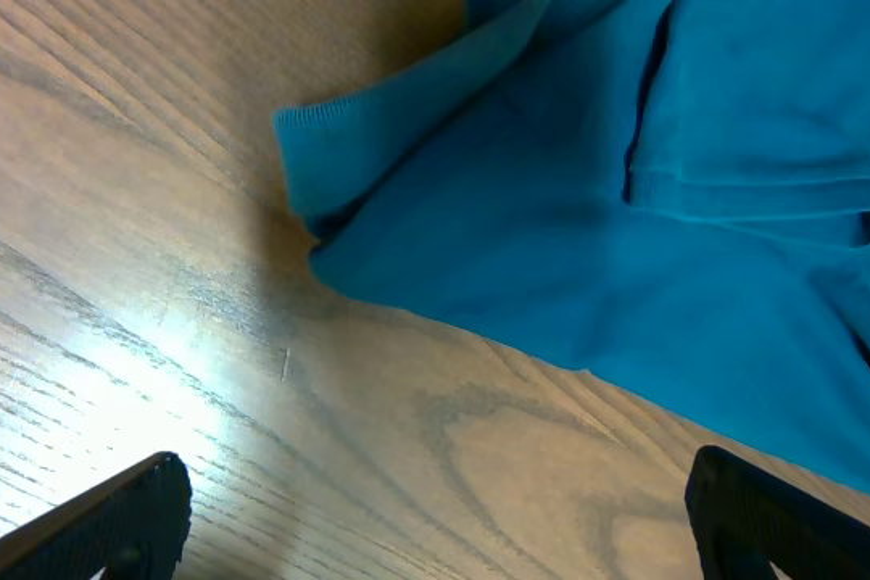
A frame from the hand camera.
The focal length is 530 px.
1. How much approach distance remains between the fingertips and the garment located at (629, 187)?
Roughly 18 centimeters ahead of the tips.
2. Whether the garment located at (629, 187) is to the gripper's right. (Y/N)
Y
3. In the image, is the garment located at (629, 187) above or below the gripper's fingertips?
The garment located at (629, 187) appears above the gripper's fingertips in the image.
